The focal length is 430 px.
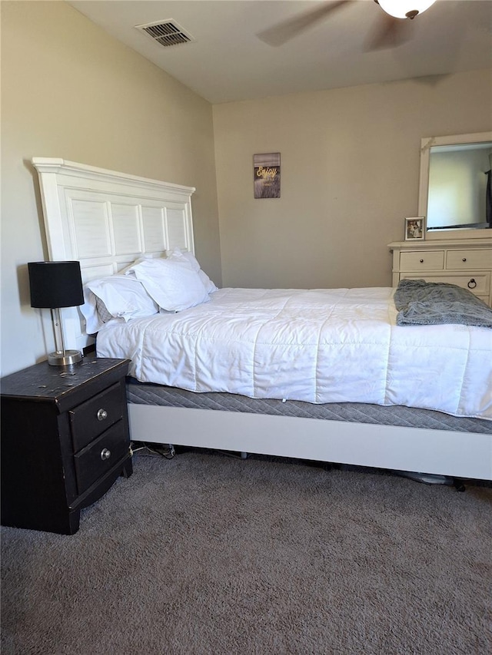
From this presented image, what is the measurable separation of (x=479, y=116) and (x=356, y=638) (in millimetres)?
3911

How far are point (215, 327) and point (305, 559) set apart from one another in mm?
1032

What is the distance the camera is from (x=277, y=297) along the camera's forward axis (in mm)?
2832

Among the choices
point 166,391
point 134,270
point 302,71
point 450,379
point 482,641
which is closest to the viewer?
point 482,641

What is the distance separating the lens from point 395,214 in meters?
3.93

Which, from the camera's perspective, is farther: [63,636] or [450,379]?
[450,379]

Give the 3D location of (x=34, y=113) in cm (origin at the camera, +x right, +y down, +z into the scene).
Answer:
(-102, -104, 208)

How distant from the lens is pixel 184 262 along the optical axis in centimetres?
295

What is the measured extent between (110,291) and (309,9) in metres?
1.96

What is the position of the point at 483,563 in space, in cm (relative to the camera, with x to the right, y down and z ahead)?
(82, 81, 148)

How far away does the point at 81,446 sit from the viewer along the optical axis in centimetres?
174

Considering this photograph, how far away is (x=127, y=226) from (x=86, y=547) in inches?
71.6

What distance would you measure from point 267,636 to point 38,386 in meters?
1.22

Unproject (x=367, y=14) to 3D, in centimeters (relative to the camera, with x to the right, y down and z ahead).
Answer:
(72, -184, 252)

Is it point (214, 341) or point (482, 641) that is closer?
point (482, 641)

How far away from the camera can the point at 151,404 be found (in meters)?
2.14

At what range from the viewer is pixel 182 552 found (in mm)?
1589

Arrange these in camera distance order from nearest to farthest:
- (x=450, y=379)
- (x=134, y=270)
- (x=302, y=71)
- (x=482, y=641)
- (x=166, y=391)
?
(x=482, y=641) → (x=450, y=379) → (x=166, y=391) → (x=134, y=270) → (x=302, y=71)

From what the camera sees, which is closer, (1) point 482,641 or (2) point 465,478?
(1) point 482,641

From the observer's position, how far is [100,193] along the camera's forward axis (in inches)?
94.7

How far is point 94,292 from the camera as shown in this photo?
2.22 metres

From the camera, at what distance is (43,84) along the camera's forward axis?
2.13m

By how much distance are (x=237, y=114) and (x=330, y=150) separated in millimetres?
963
